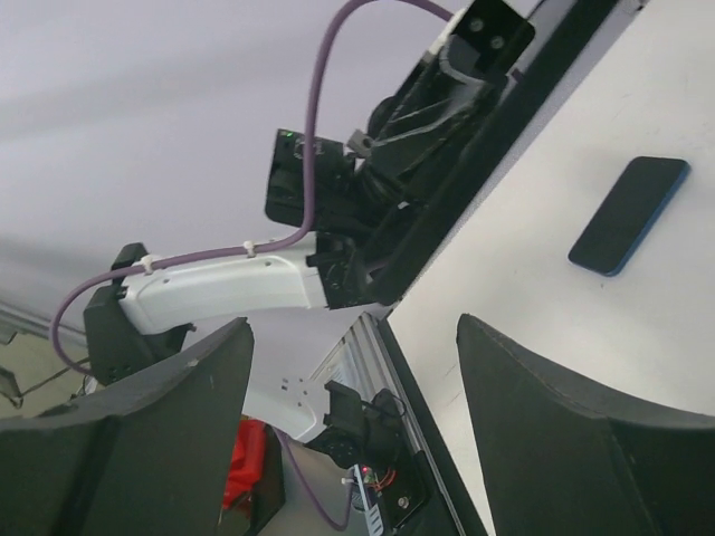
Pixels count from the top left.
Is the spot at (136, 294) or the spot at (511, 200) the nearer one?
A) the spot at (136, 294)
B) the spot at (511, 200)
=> A
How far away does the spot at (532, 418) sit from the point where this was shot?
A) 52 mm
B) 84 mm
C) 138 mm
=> B
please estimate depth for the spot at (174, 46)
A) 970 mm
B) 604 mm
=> B
